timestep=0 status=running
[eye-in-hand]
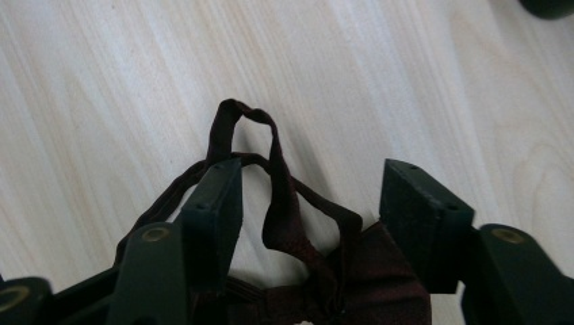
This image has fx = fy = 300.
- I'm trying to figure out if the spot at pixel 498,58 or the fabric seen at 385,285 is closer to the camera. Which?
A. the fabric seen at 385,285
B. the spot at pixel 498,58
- A
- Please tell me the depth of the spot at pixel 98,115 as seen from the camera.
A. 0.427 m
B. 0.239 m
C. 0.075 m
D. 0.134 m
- D
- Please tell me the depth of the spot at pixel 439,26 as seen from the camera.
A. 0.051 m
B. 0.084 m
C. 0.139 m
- C
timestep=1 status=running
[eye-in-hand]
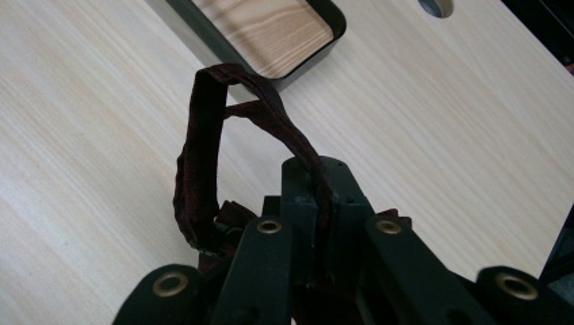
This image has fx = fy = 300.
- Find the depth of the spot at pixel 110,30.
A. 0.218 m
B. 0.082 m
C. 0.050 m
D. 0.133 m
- A
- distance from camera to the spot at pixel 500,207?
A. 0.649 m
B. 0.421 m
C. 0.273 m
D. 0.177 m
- C
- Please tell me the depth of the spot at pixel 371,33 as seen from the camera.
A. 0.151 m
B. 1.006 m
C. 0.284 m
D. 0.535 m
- C
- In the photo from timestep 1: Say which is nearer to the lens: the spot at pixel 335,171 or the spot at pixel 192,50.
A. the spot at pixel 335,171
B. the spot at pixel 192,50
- A
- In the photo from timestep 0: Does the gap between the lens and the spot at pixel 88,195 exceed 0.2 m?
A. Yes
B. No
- B
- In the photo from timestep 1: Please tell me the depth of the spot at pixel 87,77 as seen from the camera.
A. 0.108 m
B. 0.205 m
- B
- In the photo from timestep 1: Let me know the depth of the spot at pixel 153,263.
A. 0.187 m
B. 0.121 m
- A
